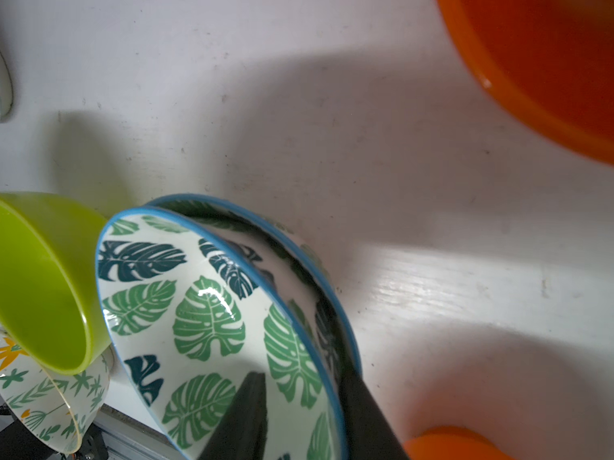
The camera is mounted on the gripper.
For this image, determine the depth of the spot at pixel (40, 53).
168mm
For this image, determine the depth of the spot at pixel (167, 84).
143mm
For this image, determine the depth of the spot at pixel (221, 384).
140mm
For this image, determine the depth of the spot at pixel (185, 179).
159mm
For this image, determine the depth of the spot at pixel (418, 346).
143mm
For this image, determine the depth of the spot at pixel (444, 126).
108mm
